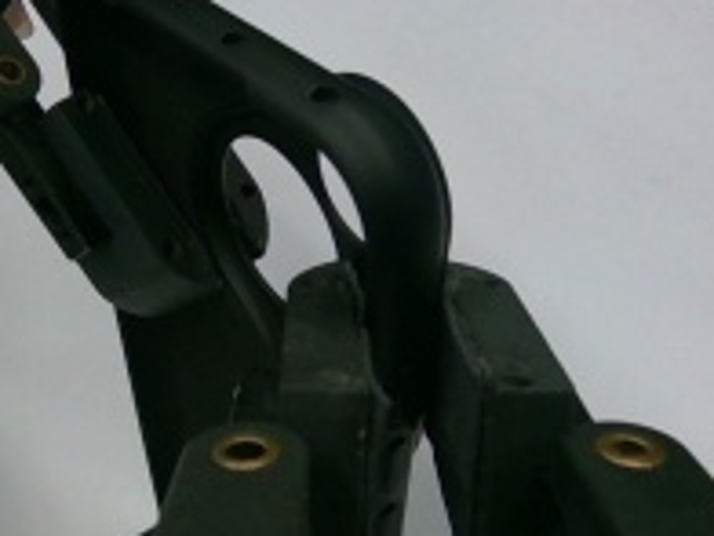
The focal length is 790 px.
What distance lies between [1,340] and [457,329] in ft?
0.860

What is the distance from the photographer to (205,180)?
0.112m

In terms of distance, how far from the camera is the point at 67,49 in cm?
11.5

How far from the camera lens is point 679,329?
0.950 ft

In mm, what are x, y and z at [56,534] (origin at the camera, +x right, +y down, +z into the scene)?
(-95, 84, 246)

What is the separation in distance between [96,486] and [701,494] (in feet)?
0.755

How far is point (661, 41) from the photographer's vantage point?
1.361 ft

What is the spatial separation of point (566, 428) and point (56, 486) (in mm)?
226

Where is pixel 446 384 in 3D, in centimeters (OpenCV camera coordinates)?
(1.0, 1.3, 8.6)

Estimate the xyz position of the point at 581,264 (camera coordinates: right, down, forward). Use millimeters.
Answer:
(87, -1, 314)

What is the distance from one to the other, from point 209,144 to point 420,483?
0.177 meters

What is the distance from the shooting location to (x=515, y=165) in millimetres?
355

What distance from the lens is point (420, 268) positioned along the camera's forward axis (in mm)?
87

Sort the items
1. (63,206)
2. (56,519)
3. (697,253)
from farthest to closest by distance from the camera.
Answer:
(697,253) > (56,519) > (63,206)

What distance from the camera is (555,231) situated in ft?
1.072

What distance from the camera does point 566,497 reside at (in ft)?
0.225

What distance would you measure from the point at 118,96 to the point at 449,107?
0.291 m

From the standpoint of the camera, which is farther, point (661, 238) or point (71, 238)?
point (661, 238)

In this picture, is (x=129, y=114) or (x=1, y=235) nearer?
(x=129, y=114)

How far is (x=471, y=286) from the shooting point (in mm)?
94

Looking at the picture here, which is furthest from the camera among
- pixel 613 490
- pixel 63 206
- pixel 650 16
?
pixel 650 16

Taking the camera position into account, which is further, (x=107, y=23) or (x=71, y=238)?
(x=71, y=238)
